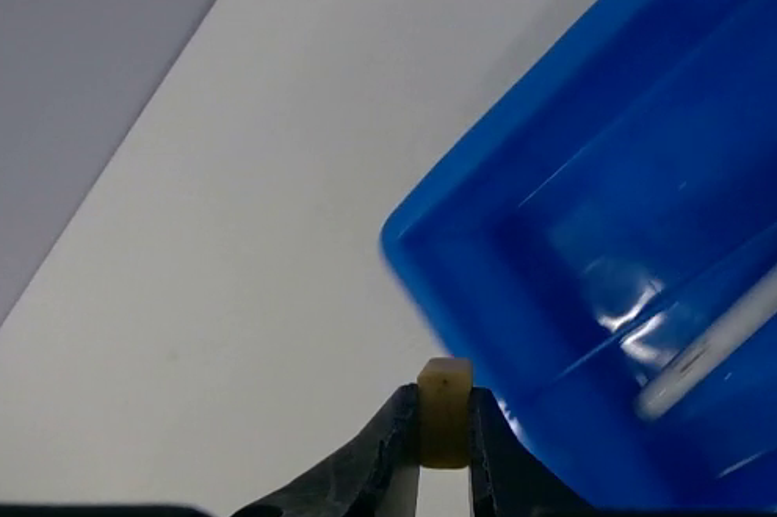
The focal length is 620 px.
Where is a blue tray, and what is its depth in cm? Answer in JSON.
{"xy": [705, 173], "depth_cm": 26.3}
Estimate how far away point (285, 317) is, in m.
0.39
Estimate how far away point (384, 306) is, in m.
0.36
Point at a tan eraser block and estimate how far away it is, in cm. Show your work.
Position in the image: (445, 392)
Opposite edges: (444, 357), (444, 469)
Span in the image = 469 - 357 = 112 px
True span ~ 2.7 cm
Depth = focal length * true span / span in the image = 620 * 2.7 / 112 = 14.9 cm
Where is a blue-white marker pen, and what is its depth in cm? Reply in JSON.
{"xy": [744, 321], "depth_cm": 25.3}
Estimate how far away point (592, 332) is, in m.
0.30
